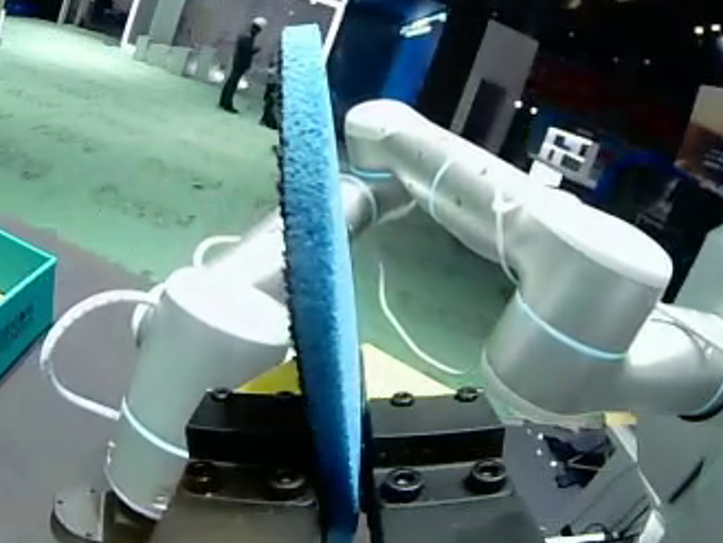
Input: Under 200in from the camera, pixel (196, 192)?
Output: yes
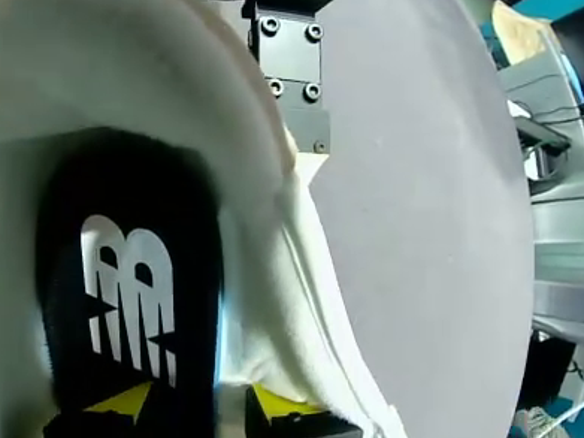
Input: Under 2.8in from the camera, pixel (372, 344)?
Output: no
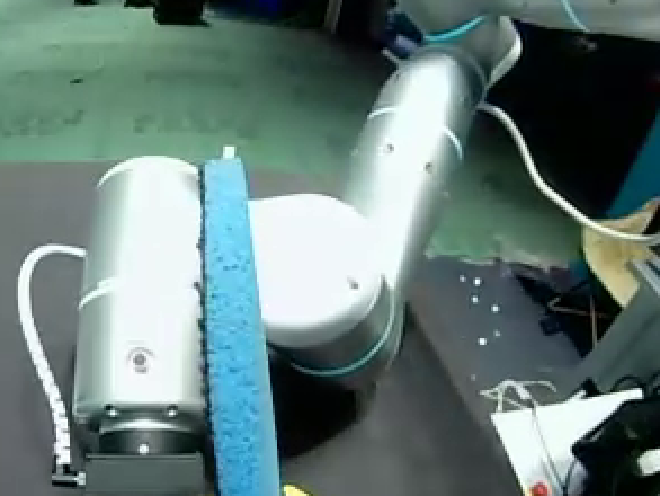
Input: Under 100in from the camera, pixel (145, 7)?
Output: no
